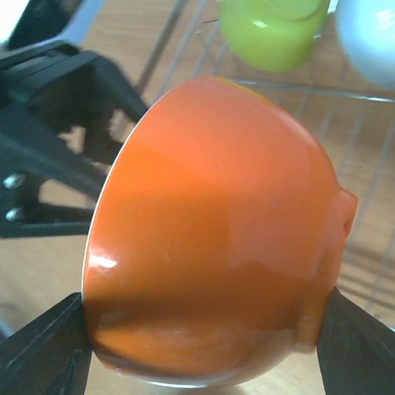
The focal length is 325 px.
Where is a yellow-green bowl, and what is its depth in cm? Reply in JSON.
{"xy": [274, 33], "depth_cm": 29.5}
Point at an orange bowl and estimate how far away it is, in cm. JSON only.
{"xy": [212, 222], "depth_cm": 7.9}
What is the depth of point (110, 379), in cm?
37.7
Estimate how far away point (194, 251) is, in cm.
7.7
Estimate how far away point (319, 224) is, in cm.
8.8
